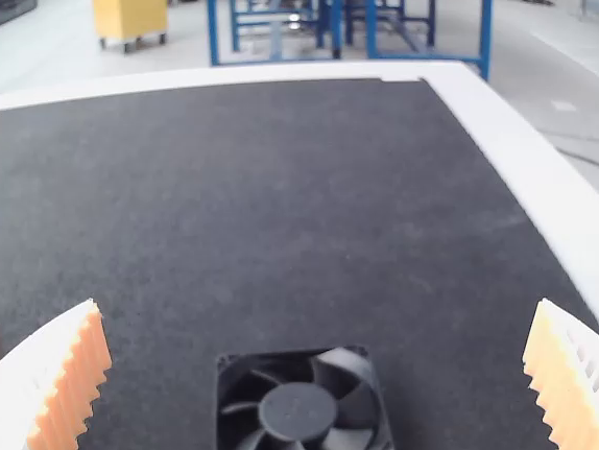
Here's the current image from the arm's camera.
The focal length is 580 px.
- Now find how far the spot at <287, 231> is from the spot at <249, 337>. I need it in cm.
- 14.4 cm.
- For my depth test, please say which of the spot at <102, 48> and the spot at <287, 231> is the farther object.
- The spot at <102, 48>.
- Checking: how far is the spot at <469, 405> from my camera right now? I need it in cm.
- 32.8 cm.
